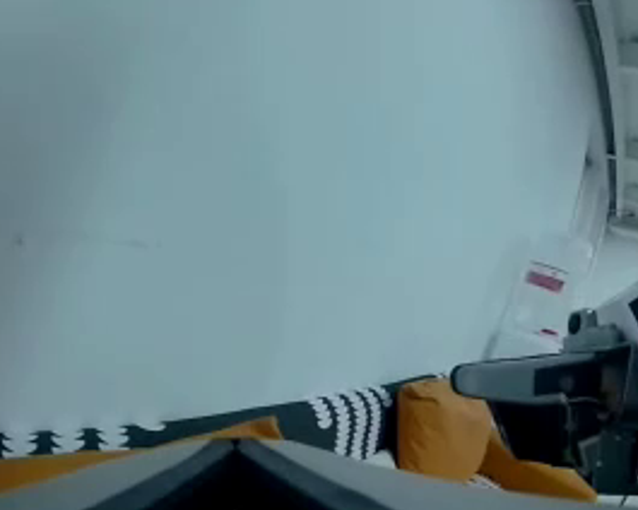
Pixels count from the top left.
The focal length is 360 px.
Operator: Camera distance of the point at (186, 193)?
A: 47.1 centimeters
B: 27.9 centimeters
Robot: A: 47.1 centimeters
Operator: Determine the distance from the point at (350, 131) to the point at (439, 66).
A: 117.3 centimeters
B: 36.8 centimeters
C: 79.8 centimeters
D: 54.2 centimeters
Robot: B: 36.8 centimeters
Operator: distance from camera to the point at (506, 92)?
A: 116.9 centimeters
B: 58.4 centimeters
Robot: A: 116.9 centimeters
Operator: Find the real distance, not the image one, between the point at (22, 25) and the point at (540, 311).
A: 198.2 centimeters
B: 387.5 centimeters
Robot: A: 198.2 centimeters
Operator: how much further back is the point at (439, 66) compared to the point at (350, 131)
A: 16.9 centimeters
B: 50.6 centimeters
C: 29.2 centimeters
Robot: A: 16.9 centimeters
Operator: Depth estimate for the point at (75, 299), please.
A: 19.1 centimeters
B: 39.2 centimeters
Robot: B: 39.2 centimeters
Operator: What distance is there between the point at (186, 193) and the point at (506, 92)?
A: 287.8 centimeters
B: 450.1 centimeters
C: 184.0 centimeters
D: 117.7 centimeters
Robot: D: 117.7 centimeters
